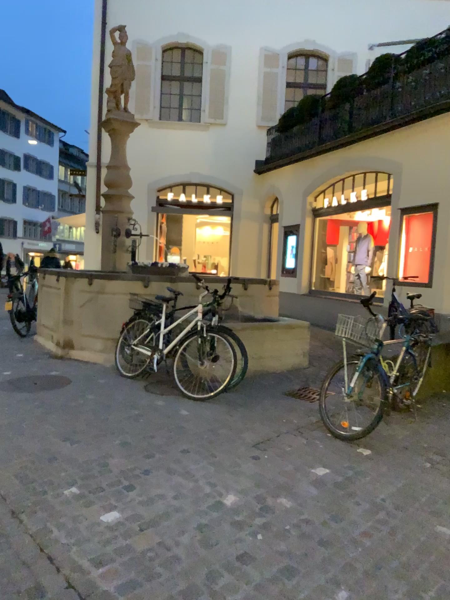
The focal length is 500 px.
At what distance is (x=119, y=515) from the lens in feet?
8.63

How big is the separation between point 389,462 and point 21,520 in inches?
90.6

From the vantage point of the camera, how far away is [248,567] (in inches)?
88.0

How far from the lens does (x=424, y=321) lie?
4.14m

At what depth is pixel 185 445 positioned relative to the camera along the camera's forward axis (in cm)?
359

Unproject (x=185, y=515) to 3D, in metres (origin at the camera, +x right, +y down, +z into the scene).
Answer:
(-0.21, 1.17, 2.64)

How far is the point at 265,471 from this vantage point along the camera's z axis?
3.20 metres

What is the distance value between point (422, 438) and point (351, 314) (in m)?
1.08

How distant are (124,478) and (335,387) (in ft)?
5.93

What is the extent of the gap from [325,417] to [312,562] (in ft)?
5.76

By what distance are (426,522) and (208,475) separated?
4.14 feet

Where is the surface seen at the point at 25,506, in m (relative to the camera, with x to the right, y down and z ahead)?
(-1.08, 1.16, 2.72)

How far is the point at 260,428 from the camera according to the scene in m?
3.95

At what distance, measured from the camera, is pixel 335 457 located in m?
3.44

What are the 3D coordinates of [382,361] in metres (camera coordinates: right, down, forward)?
(1.19, 0.51, 3.76)

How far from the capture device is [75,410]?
4.25 m

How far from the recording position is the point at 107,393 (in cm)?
471
